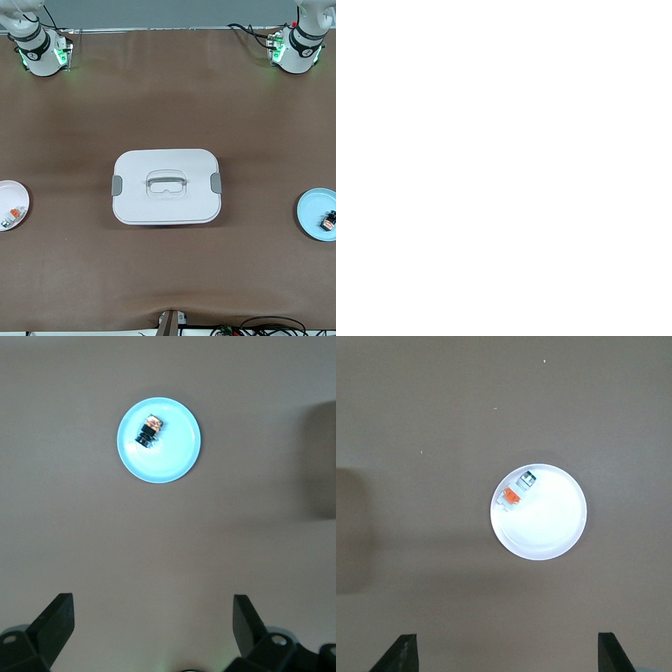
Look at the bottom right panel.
Laterally, the plate at [551, 530] lies away from the gripper tips by 2.4 inches to the right.
The approach-axis offset between the TCP and the plate at [551, 530] is 17.5 inches.
